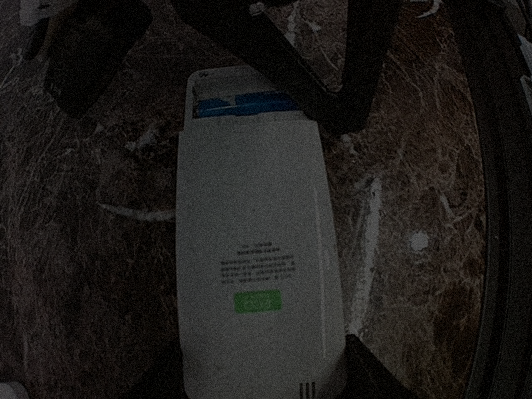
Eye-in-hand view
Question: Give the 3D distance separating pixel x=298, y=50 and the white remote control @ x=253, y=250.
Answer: 0.111 m.

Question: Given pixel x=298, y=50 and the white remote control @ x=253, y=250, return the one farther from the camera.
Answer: Pixel x=298, y=50.

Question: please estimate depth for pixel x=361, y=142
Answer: 0.121 m.

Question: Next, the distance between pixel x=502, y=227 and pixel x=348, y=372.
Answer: 0.105 m.

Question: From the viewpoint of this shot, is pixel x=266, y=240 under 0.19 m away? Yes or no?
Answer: Yes.

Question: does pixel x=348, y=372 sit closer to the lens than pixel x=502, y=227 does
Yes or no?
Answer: Yes.

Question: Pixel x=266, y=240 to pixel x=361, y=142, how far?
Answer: 0.066 m.

